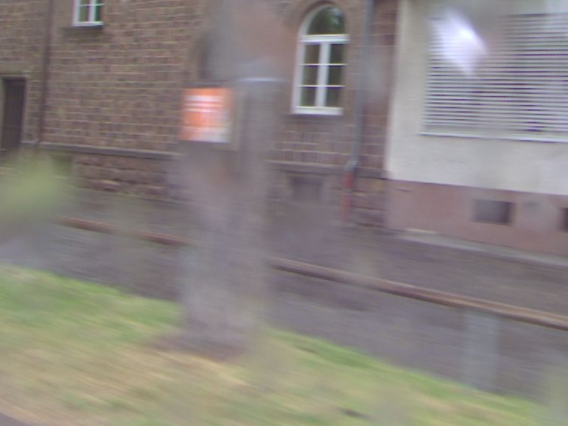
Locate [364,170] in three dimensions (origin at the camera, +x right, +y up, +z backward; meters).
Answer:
(1.57, 0.80, -15.00)

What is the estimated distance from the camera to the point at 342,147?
15472 mm

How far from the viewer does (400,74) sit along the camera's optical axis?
14619mm

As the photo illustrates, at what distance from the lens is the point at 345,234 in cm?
1349

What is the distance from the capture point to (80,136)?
20.9m

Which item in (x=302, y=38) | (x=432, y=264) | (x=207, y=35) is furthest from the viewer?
(x=207, y=35)

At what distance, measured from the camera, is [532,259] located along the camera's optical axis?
1196cm

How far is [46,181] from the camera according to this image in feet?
71.2

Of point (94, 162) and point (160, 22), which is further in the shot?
point (94, 162)

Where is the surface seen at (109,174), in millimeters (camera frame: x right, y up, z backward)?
(-4168, 902, -19991)

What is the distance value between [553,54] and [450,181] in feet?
9.32

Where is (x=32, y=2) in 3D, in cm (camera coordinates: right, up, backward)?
(-669, 550, -2251)

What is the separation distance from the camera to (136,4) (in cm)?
1967

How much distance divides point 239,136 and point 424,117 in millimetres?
10096

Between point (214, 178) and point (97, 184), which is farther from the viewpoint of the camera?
point (97, 184)

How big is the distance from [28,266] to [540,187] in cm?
832

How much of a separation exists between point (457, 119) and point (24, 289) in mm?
8942

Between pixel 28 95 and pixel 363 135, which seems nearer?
pixel 363 135

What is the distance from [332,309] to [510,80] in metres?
7.37

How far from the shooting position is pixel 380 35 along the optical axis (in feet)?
49.2

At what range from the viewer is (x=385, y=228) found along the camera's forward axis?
14.7 m

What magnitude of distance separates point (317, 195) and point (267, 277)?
11.2 metres

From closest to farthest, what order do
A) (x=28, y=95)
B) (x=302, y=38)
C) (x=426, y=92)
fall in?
(x=426, y=92) < (x=302, y=38) < (x=28, y=95)
